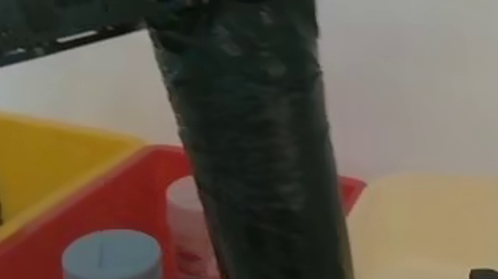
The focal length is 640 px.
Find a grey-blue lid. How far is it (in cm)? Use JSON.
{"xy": [110, 266], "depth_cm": 30.5}
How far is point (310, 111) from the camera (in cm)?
16.3
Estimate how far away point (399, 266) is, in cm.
45.5
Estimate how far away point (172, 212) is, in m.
0.364
